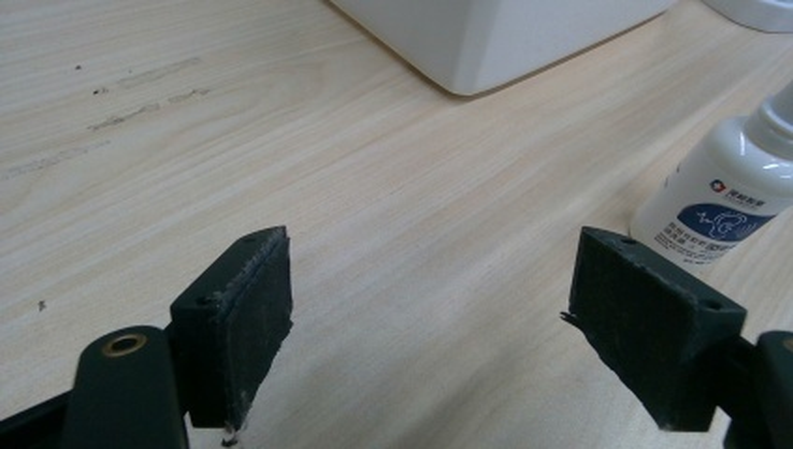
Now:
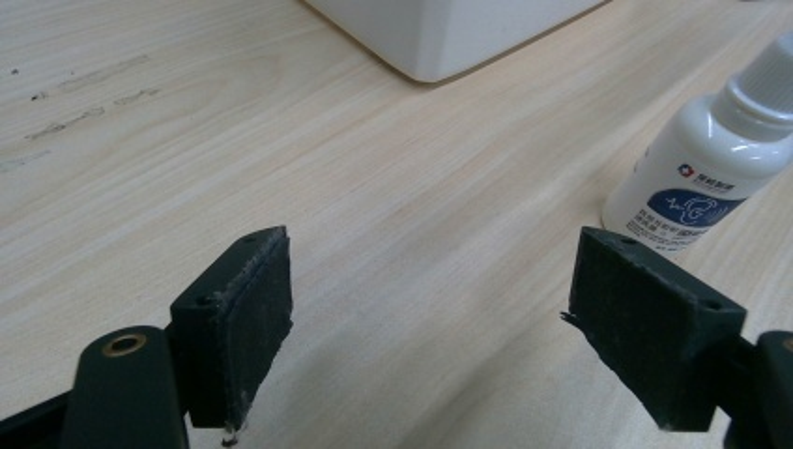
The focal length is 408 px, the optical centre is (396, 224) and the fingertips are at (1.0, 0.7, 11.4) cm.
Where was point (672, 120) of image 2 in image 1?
[704, 138]
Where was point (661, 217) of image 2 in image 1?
[690, 231]
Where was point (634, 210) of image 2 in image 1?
[664, 223]
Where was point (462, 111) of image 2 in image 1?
[495, 124]
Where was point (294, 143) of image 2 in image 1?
[336, 145]
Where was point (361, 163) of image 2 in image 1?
[400, 168]
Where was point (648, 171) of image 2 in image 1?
[678, 186]
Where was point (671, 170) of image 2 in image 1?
[703, 185]
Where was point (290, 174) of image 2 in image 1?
[333, 174]
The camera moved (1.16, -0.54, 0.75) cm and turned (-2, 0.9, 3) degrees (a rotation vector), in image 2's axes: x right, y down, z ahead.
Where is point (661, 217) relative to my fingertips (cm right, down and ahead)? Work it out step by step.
Same point in image 1: (690, 231)
Lens distortion: small
With the camera's turn undone = (690, 231) rotated by (2, -0.9, -3) degrees = (680, 202)
Parallax in x = 680 - 661 = 19 px
Pixels from centre = 680 - 396 = 284 px
Depth = (focal length × move right - pixels from centre × move ahead) / parallax = (408 × 1.16 - 284 × 0.75) / 19 = (473.28 - 213) / 19 = 260.28 / 19 = 13.7 cm
Right of the camera = (x - centre x) × depth / focal length = (661 - 396) × 13.7 / 408 = 8.9 cm
Down from the camera = (y - centre y) × depth / focal length = (217 - 224) × 13.7 / 408 = -0.2 cm
Offset = (right, down, depth) - fingertips = (8.9, -0.2, 13.7) - (1.0, 0.7, 11.4) = (7.9, -0.9, 2.3) cm
Between the fingers? no
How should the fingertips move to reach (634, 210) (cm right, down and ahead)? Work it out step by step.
Same point in image 1: (664, 223)
Lens distortion: small
With the camera's turn undone = (664, 223) rotated by (2, -0.9, -3) degrees = (654, 195)
Parallax in x = 654 - 634 = 20 px
Pixels from centre = 654 - 396 = 258 px
Depth = (focal length × move right - pixels from centre × move ahead) / parallax = (408 × 1.16 - 258 × 0.75) / 20 = (473.28 - 193.5) / 20 = 279.78 / 20 = 14.0 cm
Right of the camera = (x - centre x) × depth / focal length = (634 - 396) × 14.0 / 408 = 8.2 cm
Down from the camera = (y - centre y) × depth / focal length = (210 - 224) × 14.0 / 408 = -0.5 cm
Offset = (right, down, depth) - fingertips = (8.2, -0.5, 14.0) - (1.0, 0.7, 11.4) = (7.2, -1.2, 2.6) cm
Between the fingers? no
